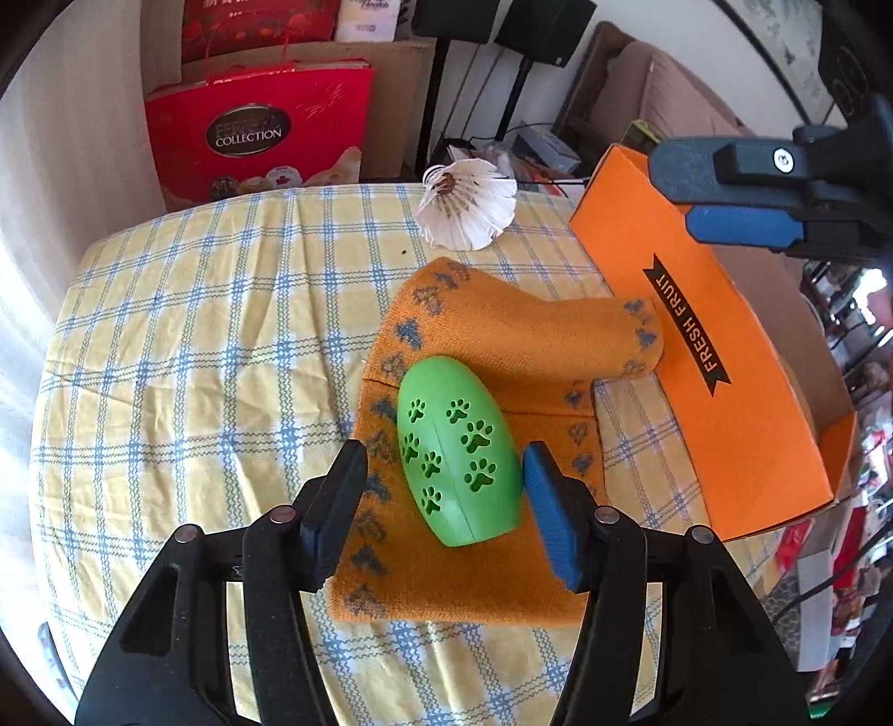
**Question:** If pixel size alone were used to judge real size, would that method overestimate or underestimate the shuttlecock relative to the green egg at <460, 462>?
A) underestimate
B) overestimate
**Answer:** A) underestimate

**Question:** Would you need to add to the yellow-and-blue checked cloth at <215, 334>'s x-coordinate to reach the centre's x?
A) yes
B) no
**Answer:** A) yes

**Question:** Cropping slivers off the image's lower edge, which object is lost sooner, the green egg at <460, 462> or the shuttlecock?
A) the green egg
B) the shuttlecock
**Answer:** A) the green egg

